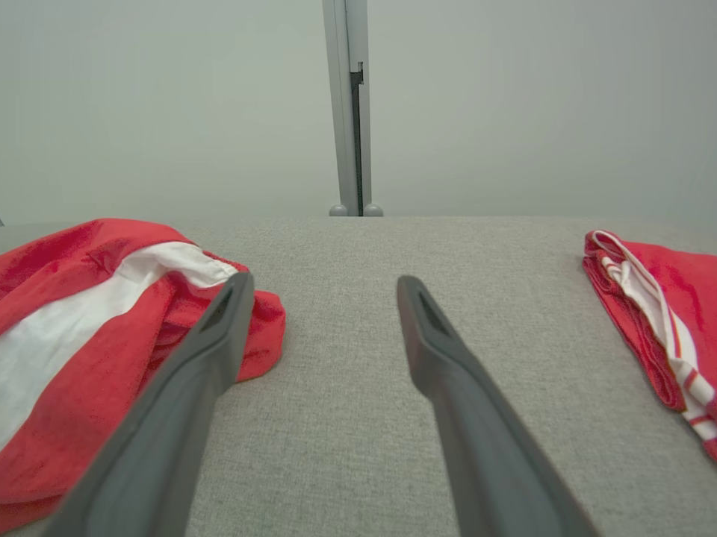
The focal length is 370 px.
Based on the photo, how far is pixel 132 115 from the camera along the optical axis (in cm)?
67.9

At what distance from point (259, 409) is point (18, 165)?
3.254 feet

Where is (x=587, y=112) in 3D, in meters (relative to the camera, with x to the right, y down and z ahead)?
(0.360, -0.247, 0.588)

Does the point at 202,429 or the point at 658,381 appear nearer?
the point at 202,429

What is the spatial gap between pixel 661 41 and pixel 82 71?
974 mm

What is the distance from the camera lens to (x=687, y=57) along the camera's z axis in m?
0.53

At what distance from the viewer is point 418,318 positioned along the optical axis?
89mm

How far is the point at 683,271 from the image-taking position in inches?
11.21

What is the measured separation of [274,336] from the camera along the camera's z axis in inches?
9.52

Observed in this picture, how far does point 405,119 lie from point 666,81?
38.6cm

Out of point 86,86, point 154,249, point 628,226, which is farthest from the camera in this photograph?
point 86,86

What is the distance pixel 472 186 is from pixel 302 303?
0.49 metres

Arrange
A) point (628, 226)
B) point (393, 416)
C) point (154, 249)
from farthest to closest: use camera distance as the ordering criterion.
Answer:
point (628, 226) > point (393, 416) > point (154, 249)

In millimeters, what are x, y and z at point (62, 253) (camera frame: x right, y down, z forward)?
(-179, -9, 202)

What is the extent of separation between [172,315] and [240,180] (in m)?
0.59

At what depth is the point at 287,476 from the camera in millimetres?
191

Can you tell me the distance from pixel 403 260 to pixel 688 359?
208 mm

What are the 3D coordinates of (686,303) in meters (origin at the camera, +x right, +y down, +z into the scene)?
(0.231, 0.025, 0.265)

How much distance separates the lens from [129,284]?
0.19 meters

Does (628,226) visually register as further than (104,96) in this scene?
No

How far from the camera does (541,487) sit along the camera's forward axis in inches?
2.29

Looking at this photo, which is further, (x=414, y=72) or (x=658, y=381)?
(x=414, y=72)

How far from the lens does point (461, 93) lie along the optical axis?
595 millimetres
